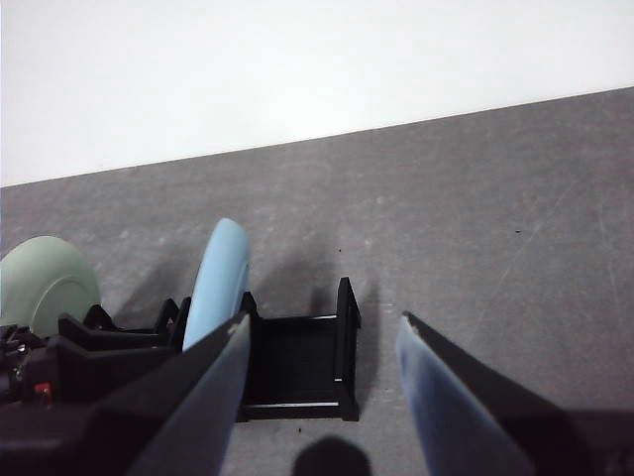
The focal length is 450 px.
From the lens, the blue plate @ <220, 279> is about 14 inches away.
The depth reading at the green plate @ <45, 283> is 17 inches.
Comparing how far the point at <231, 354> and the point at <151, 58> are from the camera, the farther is the point at <151, 58>.
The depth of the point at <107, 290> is 26 inches.
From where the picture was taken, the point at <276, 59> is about 29 inches away.
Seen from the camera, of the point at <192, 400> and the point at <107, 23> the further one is the point at <107, 23>.
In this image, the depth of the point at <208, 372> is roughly 3 inches.
